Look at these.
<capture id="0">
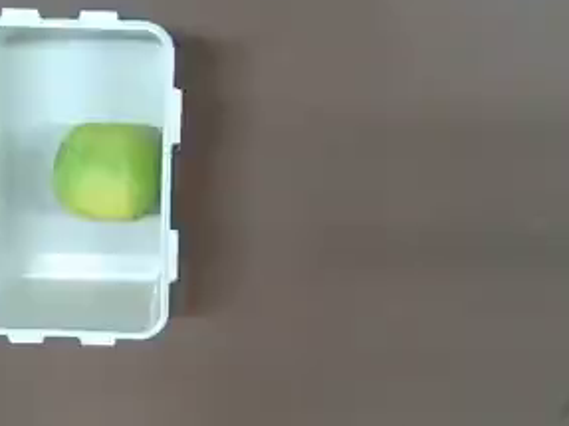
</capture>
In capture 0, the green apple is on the left.
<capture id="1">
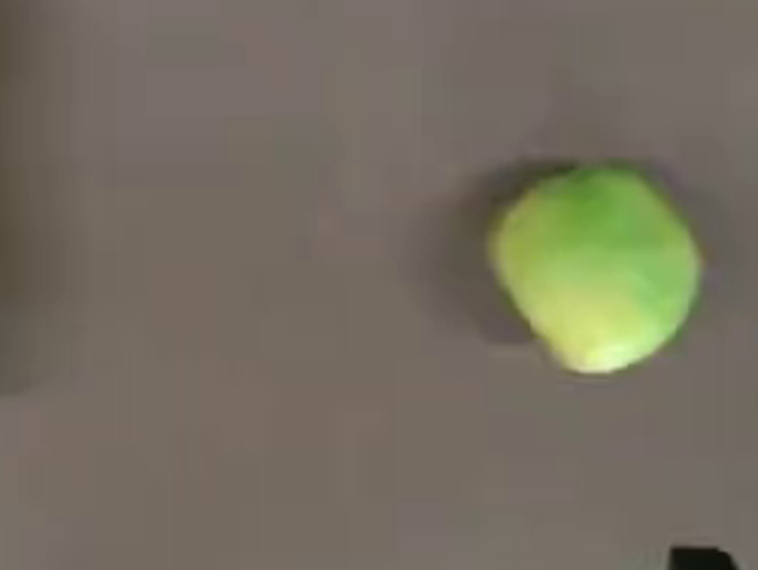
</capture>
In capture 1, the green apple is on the right.
